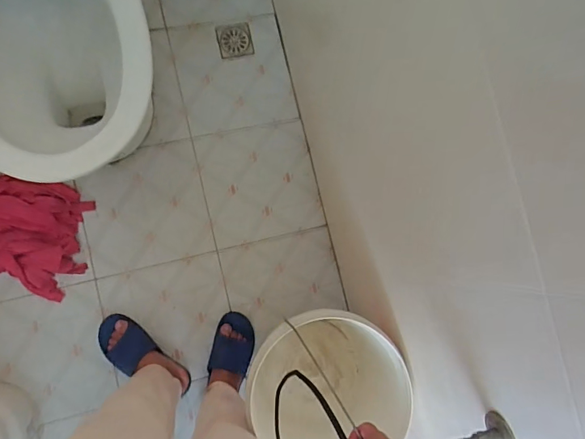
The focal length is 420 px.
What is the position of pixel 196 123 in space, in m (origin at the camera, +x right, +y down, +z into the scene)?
(-0.251, -0.251, 1.114)

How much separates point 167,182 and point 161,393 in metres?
0.516

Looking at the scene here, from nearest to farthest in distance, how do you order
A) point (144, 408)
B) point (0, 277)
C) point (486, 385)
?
point (486, 385), point (144, 408), point (0, 277)

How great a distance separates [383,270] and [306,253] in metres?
0.319

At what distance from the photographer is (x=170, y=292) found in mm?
1064

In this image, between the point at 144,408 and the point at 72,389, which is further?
the point at 72,389

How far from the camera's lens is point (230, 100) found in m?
1.141

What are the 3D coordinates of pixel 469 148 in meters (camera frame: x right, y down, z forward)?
(0.256, -0.103, 0.613)

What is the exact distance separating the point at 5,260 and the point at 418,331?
36.04 inches

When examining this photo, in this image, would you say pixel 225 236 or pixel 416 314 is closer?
pixel 416 314

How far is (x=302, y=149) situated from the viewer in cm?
115.0

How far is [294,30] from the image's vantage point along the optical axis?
114.9cm

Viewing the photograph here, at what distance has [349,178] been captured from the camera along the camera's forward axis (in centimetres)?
94.3

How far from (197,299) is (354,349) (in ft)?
1.367

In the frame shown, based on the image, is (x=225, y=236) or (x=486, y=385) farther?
(x=225, y=236)

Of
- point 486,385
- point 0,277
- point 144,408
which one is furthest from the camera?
point 0,277

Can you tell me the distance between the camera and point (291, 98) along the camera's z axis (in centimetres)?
115.8

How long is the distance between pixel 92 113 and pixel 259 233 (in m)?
0.482

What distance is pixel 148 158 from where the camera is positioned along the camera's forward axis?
3.581 feet

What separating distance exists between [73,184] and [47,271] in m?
0.218

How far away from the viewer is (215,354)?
40.72 inches

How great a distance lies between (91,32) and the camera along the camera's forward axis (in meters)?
0.861

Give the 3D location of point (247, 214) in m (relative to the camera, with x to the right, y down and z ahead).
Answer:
(-0.118, -0.014, 1.109)
